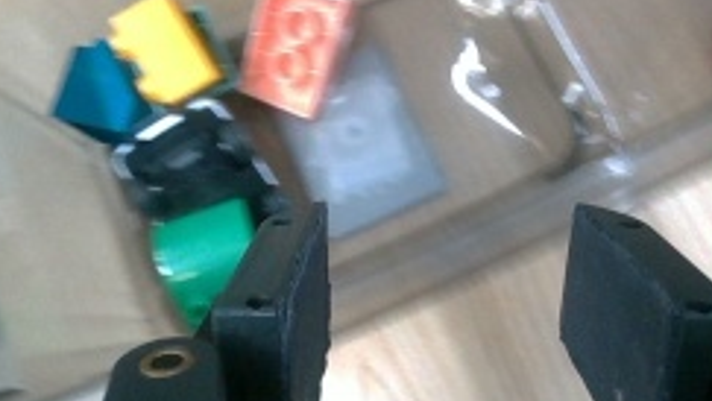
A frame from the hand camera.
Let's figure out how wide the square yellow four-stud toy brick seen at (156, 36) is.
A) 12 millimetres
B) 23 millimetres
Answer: B
